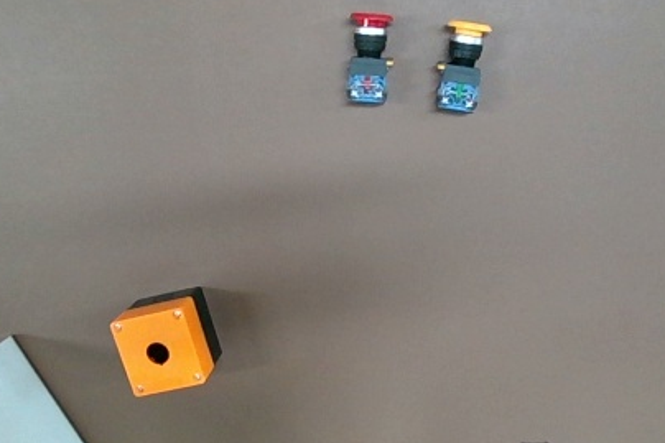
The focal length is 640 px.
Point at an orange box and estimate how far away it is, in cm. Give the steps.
Pixel: (167, 341)
Edge pixels: (122, 356), (214, 329)
Size in pixels = √((214 - 122)² + (356 - 329)²) = 96 px
Actual size ≈ 8.7 cm
Distance = focal length · actual size / size in pixels = 640 · 8.7 / 96 = 58.0 cm
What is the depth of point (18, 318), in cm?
65.3
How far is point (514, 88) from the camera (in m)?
0.583
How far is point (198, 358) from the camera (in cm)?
59.0
